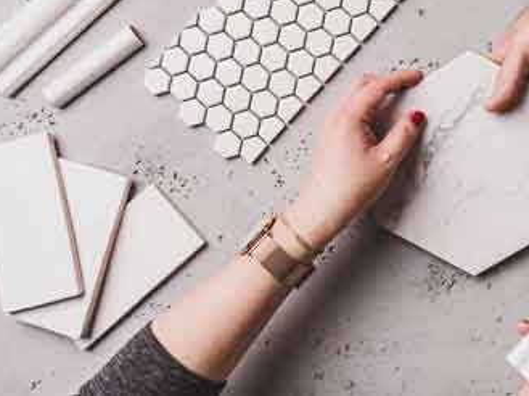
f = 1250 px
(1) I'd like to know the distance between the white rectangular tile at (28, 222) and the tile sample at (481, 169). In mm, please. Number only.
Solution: 415
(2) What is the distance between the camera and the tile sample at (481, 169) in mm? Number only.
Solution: 1106
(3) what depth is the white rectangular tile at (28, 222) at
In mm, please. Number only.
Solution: 1137
